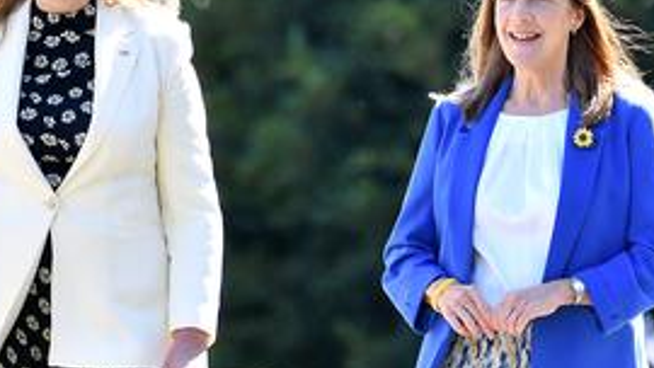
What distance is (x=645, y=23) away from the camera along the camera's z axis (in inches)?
1146

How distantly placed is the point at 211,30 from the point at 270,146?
1417 millimetres

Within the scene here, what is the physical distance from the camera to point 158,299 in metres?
12.5

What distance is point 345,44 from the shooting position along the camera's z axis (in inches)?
1236

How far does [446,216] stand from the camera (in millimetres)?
13139

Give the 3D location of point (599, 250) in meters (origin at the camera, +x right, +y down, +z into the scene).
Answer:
(0.58, 0.14, 13.06)

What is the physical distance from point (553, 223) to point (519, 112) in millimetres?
350

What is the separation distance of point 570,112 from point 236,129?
1899 cm

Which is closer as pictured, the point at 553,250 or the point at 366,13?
the point at 553,250

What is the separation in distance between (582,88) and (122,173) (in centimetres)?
128

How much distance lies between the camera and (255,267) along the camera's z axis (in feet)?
105

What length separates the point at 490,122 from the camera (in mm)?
13226

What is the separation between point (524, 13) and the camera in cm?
1304

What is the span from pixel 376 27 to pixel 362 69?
3.34ft

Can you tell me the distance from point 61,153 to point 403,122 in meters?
18.1

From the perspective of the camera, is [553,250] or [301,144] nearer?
[553,250]

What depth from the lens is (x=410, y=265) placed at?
13.2 metres

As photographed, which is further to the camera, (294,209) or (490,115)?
(294,209)

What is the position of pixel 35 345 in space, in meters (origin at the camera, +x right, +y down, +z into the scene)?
(-0.59, 0.32, 12.42)

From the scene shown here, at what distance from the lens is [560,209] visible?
13.0 meters

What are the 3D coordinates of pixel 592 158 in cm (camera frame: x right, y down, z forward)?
(56, -5, 1304)
